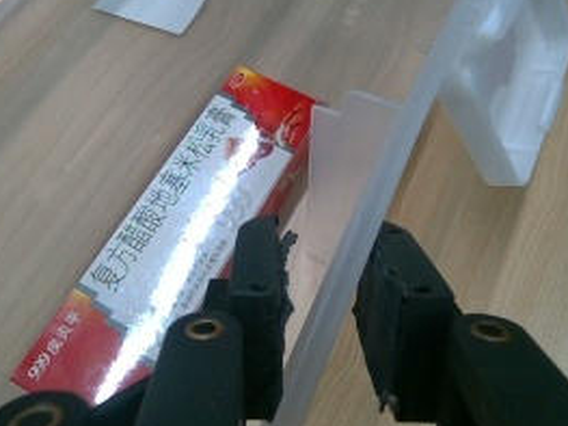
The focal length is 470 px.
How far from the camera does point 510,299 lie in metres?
0.176

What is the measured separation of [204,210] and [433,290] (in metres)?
0.111

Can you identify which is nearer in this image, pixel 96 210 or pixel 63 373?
pixel 63 373

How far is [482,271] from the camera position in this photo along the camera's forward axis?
181 mm

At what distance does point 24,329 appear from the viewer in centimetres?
16.8

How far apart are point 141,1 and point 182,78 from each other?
2.26 inches

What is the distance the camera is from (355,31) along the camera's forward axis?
236 millimetres

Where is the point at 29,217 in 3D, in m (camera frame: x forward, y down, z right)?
(0.189, 0.002, -0.105)

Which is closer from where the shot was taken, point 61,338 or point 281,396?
point 281,396

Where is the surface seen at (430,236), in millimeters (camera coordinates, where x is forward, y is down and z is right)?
(187, 10, 58)

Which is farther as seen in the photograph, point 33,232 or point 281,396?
point 33,232

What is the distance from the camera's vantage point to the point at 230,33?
0.234 meters

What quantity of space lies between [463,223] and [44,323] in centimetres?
16.7

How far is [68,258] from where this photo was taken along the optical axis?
181mm

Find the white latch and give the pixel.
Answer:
(512,78)

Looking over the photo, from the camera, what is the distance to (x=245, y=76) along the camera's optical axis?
193mm

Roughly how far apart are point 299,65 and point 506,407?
19.5 centimetres

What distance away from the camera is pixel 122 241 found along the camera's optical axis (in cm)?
16.8
